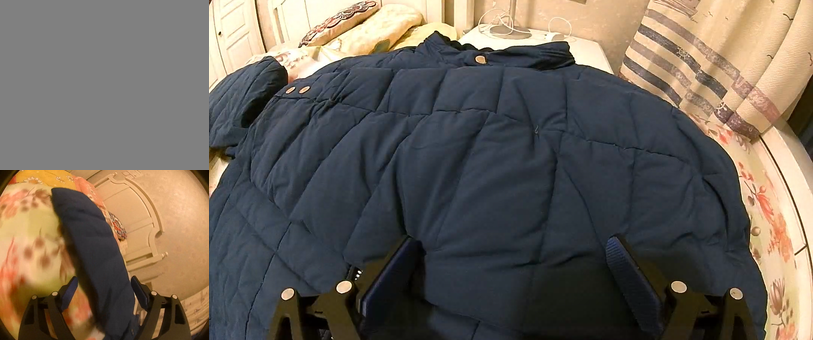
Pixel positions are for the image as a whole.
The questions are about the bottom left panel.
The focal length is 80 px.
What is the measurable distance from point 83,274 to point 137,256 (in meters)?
0.907

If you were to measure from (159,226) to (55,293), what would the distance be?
3.409 feet

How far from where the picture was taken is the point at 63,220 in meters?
0.110

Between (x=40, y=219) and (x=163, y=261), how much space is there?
1.114 metres

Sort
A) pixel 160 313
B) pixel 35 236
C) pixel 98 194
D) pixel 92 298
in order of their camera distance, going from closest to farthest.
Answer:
pixel 35 236, pixel 92 298, pixel 160 313, pixel 98 194

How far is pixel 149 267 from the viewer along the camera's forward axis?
90.4cm

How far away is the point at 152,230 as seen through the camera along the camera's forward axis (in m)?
0.792

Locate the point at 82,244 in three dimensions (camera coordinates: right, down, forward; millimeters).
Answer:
(-33, -17, 118)

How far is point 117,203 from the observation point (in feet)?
3.024

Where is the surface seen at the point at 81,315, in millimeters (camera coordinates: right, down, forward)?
(-37, 94, 99)

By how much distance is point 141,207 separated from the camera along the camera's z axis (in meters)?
0.795

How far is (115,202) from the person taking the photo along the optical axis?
3.067 feet

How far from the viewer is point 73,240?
4.44 inches

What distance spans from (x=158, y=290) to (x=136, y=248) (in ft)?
2.260

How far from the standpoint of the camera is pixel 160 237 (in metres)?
0.793

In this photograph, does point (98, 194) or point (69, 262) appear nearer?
point (69, 262)

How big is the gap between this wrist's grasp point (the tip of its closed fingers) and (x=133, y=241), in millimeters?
892

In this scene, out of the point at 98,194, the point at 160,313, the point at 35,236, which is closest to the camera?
the point at 35,236

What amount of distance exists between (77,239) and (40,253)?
0.058m

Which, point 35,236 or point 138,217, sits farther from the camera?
point 138,217

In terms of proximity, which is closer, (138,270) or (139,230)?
(139,230)

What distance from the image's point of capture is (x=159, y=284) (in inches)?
33.78

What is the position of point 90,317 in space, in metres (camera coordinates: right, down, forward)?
(-0.024, 0.110, 0.112)

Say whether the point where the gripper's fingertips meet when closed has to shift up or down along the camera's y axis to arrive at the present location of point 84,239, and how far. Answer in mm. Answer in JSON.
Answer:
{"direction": "up", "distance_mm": 61}

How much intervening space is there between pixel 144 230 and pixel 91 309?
96.0 cm

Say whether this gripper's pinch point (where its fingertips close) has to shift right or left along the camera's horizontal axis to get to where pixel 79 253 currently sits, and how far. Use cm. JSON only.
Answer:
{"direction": "left", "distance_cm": 3.6}

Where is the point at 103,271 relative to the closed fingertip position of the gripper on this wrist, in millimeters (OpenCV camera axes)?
(-1, -8, 6)
